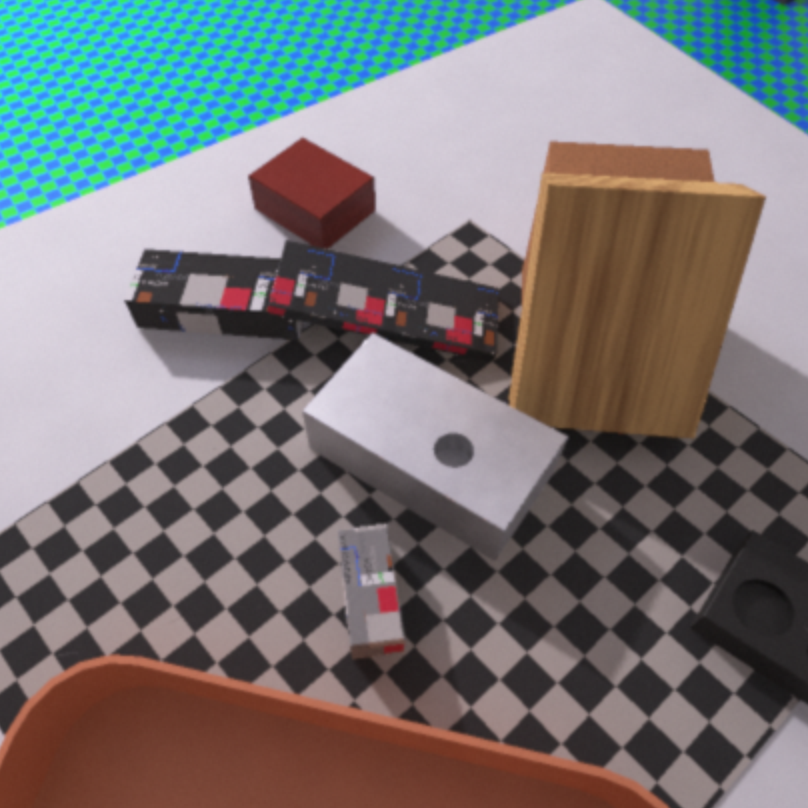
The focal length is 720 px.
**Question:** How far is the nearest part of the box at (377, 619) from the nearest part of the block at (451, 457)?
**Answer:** 23 mm.

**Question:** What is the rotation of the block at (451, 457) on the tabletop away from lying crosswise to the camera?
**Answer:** 34 degrees.

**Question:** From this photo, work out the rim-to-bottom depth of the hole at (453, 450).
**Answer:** 15 mm.

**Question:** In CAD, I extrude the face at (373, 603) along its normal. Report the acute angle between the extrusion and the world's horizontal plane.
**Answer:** 90 degrees.

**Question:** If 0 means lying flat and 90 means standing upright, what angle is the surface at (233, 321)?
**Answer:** 90 degrees.

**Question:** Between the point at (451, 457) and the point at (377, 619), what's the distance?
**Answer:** 98 mm.

